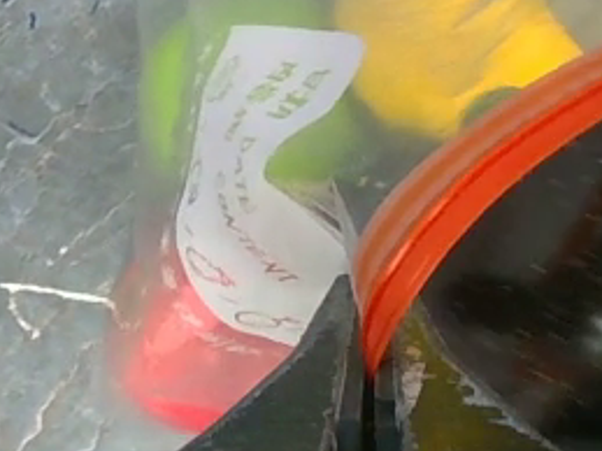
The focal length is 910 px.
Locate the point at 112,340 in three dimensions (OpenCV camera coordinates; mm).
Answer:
(-73, 45, 370)

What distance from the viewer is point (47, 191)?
1.195ft

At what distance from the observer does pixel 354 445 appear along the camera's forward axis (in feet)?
0.285

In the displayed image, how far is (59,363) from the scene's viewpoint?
1.218 ft

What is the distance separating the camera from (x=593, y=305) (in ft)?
0.483

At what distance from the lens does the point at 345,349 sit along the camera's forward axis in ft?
0.358

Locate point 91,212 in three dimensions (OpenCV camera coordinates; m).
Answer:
(-0.081, -0.005, 0.365)

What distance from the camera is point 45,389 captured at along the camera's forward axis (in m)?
0.372

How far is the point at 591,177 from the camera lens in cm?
15.2

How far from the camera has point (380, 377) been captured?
0.339ft

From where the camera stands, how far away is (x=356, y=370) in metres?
0.103

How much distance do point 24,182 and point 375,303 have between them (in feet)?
0.877

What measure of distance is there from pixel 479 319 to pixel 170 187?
0.759ft

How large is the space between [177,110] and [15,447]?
14.8 centimetres

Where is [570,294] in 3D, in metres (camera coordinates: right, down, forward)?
(0.045, 0.011, 0.148)

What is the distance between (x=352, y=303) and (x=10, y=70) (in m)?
0.269
